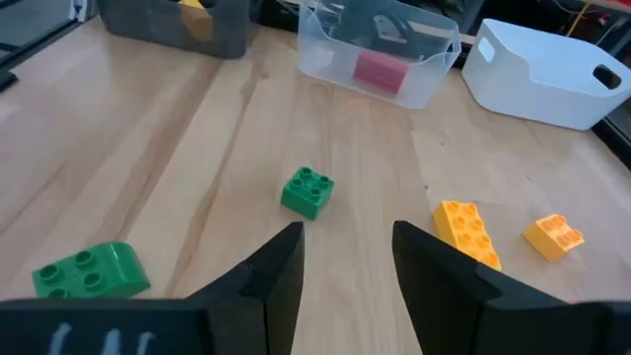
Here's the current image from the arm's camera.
### From the tips of the fingers, how far forward along the approach axis is the yellow single-stud block near 553,237?
[a] 12.6 cm
[b] 5.0 cm
[c] 7.9 cm
[a] 12.6 cm

### to get to the green brick near 102,272, which way does the gripper go and how far on each axis
[a] right by 12.4 cm, then up by 4.9 cm, then forward by 4.3 cm
[b] left by 12.4 cm, then down by 4.9 cm, then forward by 4.3 cm
[c] left by 12.4 cm, then up by 4.9 cm, then forward by 4.3 cm
[d] right by 12.4 cm, then down by 4.9 cm, then forward by 4.3 cm
[b] left by 12.4 cm, then down by 4.9 cm, then forward by 4.3 cm

### To center the yellow single-stud block near 553,237 on the gripper's axis, what sideways and vertical motion is required?
[a] left by 17.8 cm, then down by 7.6 cm
[b] right by 17.8 cm, then up by 7.6 cm
[c] right by 17.8 cm, then down by 7.6 cm
[d] left by 17.8 cm, then up by 7.6 cm
[c] right by 17.8 cm, then down by 7.6 cm

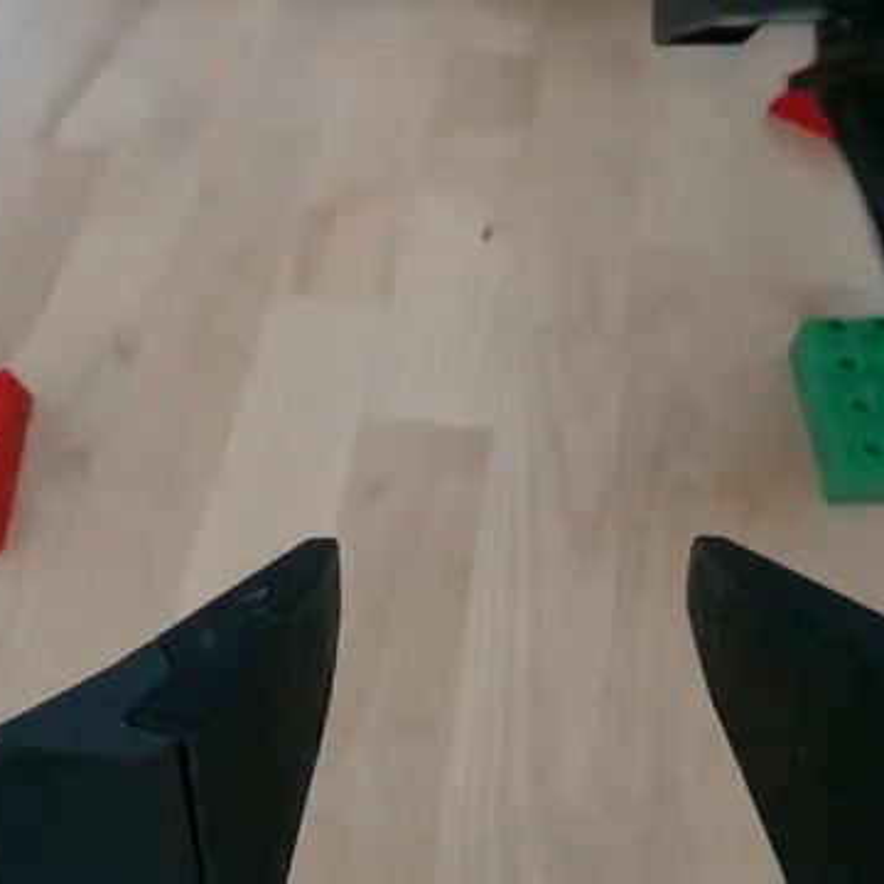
### From the tips of the fingers, how far forward along the approach axis is the green block?
[a] 8.1 cm
[b] 15.2 cm
[b] 15.2 cm

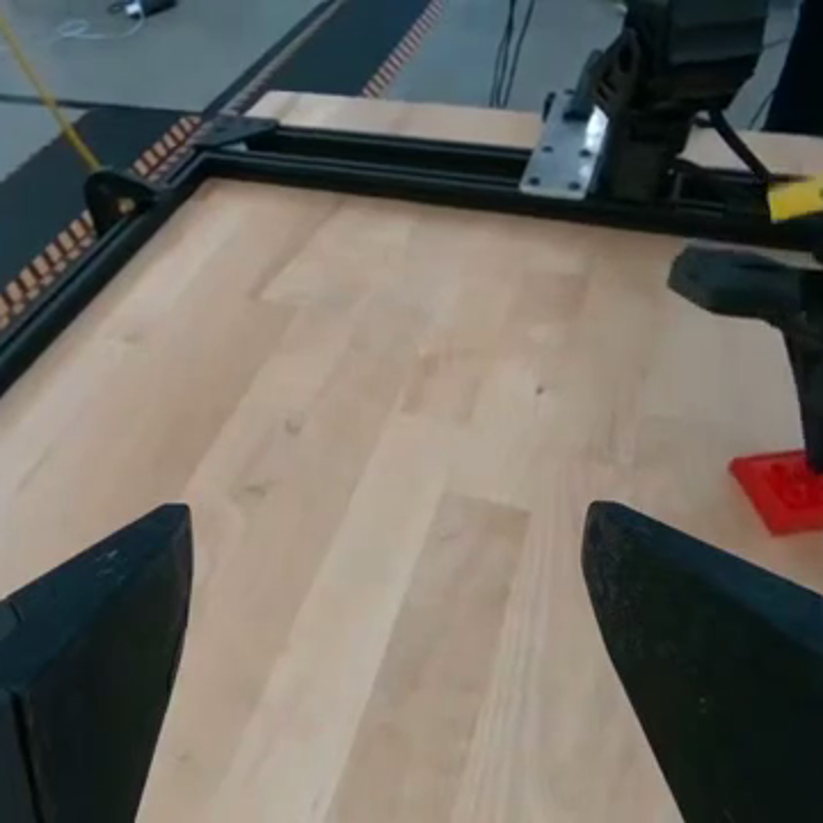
### From the tips of the fingers, how far forward along the approach axis is the red block near 798,501?
[a] 48.1 cm
[b] 23.1 cm
[b] 23.1 cm

